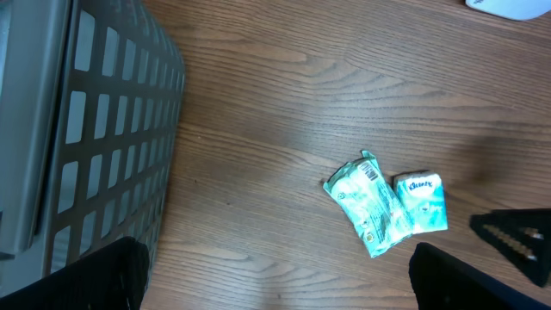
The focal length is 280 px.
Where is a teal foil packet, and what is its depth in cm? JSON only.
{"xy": [356, 186], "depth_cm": 35.7}
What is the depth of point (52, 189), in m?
0.106
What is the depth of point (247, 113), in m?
0.369
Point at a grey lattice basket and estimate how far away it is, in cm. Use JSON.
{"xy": [108, 154], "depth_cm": 17.4}
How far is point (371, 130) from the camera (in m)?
0.370
